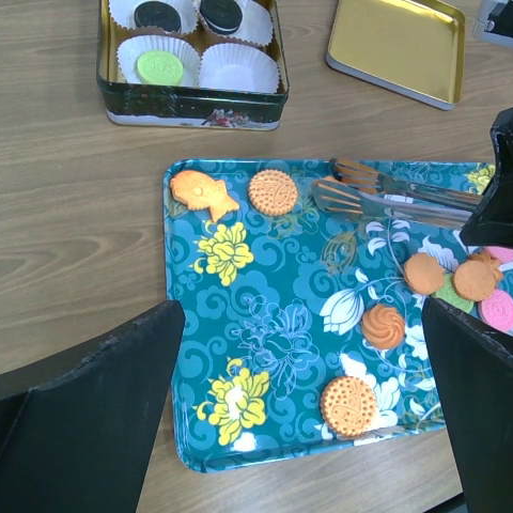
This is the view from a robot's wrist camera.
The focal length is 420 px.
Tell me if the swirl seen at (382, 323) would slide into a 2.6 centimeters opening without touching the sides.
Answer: no
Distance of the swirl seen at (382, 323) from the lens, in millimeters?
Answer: Roughly 375 millimeters.
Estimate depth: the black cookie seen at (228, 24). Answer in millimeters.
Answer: Roughly 442 millimeters from the viewpoint.
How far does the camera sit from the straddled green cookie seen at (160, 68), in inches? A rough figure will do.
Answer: The camera is 16 inches from the straddled green cookie seen at (160, 68).
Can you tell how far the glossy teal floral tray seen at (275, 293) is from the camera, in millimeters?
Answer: Close to 373 millimeters.
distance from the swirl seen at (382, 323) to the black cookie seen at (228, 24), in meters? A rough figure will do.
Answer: Just about 0.35 meters.
